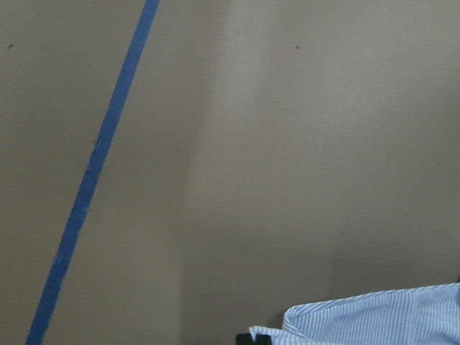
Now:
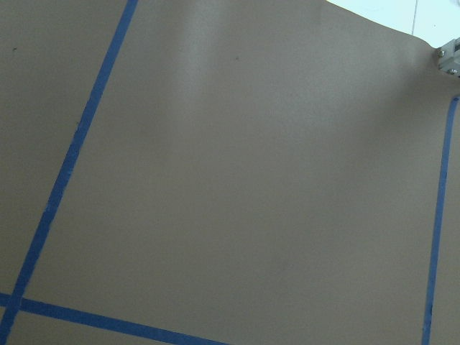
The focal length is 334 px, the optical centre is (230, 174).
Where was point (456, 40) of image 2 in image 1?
out of view
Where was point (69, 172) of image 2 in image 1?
[85, 209]
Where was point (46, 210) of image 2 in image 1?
[56, 262]
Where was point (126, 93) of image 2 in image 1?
[155, 99]
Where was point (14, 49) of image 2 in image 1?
[10, 46]
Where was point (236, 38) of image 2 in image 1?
[295, 20]
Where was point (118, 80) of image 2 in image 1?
[145, 83]
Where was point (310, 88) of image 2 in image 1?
[393, 83]
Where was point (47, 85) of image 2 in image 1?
[53, 92]
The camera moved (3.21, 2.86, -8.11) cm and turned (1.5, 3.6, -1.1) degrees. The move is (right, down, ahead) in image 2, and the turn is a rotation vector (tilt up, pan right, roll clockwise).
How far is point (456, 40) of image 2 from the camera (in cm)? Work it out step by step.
In image 1: out of view, so can't triangulate
Estimated depth ≈ 40.3 cm
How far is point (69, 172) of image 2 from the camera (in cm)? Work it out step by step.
In image 1: (85, 209)
Lens distortion: small
With the camera's turn undone = (85, 209) rotated by (-1.5, -3.6, 1.1) degrees = (58, 216)
Parallax in y = 216 - 172 = 44 px
Pixels from centre = 216 - 174 = 42 px
Depth = (focal length * move down - pixels from centre * move ahead) / parallax = (334 * 2.86 - 42 * (-8.11)) / 44 = (955.24 - (-340.62)) / 44 = 1295.86 / 44 = 29.5 cm
